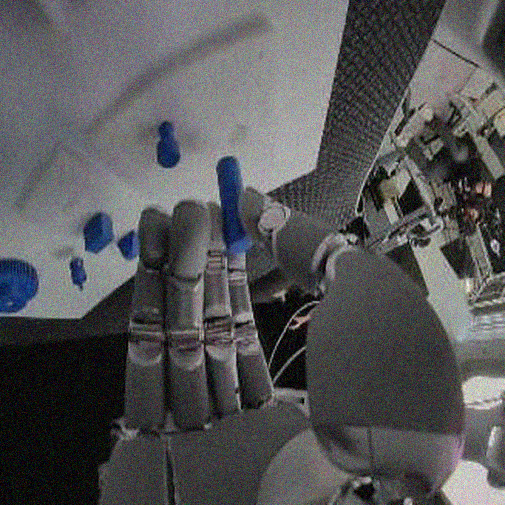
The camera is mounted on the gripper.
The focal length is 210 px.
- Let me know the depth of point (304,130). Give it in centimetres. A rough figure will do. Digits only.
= 17
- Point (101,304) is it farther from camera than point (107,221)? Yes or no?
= yes
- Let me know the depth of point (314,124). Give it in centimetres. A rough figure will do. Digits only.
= 17
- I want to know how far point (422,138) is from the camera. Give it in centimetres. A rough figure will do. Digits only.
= 205
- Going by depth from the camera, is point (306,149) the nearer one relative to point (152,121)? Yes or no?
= no
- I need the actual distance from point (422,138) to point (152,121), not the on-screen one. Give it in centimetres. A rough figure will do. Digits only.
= 324
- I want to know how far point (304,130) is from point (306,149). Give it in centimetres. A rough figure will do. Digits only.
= 3
